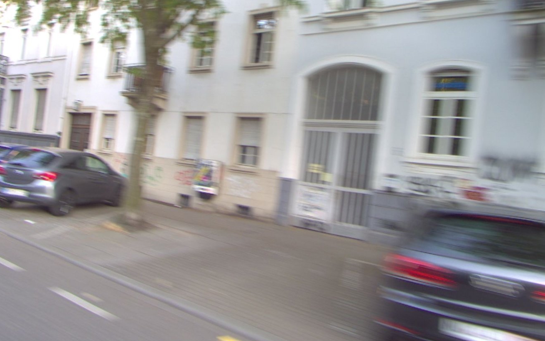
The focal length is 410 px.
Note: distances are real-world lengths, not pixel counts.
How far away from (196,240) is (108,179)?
426 centimetres

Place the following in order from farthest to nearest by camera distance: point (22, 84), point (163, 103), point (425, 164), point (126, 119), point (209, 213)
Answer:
1. point (22, 84)
2. point (126, 119)
3. point (163, 103)
4. point (209, 213)
5. point (425, 164)

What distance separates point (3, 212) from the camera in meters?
8.76

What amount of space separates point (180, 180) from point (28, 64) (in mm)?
13481

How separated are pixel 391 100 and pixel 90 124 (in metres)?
13.6

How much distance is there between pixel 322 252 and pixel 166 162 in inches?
322

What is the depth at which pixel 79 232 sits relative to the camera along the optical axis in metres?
7.61

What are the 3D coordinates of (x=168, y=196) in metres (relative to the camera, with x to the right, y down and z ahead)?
(-3.73, 0.91, 14.48)

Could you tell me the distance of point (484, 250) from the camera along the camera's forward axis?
3336 millimetres

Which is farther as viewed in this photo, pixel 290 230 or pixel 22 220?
pixel 290 230

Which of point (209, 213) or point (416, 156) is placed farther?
point (209, 213)

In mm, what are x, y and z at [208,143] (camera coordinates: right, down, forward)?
(-2144, -850, 13625)

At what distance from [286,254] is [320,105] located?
6141mm

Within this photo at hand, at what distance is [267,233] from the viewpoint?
1018cm

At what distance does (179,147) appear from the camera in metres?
14.4

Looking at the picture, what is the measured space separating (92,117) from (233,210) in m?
9.44

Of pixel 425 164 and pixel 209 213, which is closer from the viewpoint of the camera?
pixel 425 164

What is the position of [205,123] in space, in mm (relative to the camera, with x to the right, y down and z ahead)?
(-2253, -1510, 13701)

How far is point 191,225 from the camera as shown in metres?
9.94

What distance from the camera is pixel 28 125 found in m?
21.0

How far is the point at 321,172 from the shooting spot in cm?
1141

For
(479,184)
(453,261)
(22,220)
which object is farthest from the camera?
(479,184)

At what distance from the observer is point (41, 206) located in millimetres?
10032
